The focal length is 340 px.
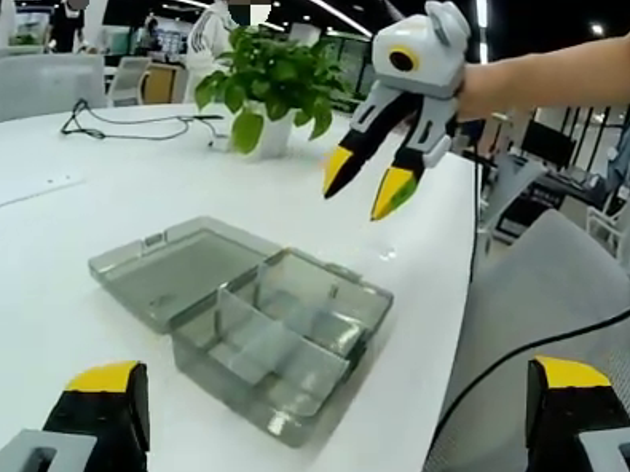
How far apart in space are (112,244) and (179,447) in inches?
9.79

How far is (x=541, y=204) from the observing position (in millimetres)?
2434

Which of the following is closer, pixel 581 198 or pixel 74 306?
pixel 74 306

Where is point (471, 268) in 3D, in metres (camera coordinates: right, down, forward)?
(0.247, 0.054, 0.492)

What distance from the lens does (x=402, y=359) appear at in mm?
286

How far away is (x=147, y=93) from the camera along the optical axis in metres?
3.902

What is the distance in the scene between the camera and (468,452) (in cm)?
18.3

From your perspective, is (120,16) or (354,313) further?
(120,16)

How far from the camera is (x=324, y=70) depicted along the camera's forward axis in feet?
2.183

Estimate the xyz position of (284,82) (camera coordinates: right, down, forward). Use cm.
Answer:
(-6.6, -31.9, 64.6)

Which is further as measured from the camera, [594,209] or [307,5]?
[307,5]

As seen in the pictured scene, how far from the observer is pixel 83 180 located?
44.4 centimetres

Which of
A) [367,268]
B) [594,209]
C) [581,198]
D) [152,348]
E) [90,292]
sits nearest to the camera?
[152,348]

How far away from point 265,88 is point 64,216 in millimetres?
464

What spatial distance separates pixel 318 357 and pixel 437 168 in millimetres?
1113

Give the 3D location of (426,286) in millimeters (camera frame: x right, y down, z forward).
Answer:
(142, 65, 410)

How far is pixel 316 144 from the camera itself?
1.010 m

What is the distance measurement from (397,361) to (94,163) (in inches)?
22.93

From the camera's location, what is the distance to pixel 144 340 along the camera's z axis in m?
0.236

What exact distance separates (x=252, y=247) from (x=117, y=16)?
3865mm

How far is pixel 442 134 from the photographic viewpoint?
0.259 metres

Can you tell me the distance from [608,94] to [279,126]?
0.642 m

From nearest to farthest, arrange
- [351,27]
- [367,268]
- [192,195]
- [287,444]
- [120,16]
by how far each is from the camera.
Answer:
1. [287,444]
2. [367,268]
3. [192,195]
4. [120,16]
5. [351,27]
